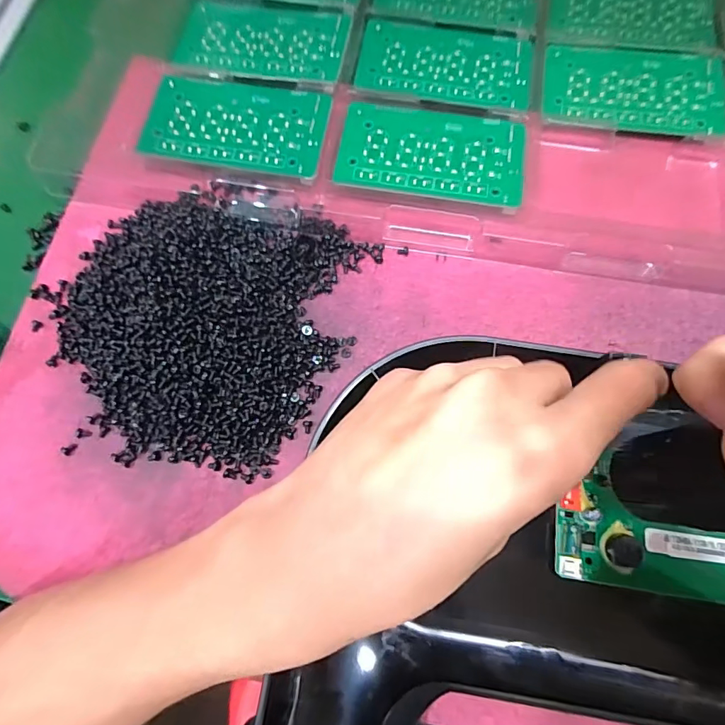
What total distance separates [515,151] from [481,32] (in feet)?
0.307

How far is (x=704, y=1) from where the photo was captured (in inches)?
11.83

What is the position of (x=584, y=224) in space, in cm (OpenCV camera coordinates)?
(12.8, -8.0, 26.5)

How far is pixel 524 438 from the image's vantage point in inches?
4.91

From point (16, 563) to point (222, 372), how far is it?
0.133m

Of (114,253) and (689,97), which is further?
(689,97)

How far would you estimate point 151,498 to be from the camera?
225 mm

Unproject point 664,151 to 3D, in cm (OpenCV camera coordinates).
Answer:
(18.2, -12.7, 27.5)

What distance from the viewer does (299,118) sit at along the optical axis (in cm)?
27.1

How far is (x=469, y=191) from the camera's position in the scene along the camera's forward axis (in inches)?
10.18

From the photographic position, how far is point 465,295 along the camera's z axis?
252 millimetres

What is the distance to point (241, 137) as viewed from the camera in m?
0.268

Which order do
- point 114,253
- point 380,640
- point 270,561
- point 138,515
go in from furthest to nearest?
point 114,253 → point 138,515 → point 380,640 → point 270,561

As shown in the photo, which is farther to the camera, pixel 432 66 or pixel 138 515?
pixel 432 66

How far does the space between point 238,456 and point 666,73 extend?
1.108 feet

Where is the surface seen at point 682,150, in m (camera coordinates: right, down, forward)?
(0.191, -0.127, 0.274)

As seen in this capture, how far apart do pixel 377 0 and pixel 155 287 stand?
9.50 inches

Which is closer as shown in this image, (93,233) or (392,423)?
(392,423)

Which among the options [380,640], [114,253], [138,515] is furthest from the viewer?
[114,253]

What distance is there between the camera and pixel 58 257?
261mm

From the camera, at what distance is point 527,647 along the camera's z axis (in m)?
0.203

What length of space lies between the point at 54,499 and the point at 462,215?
0.853 ft

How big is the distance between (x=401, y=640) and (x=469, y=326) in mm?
154
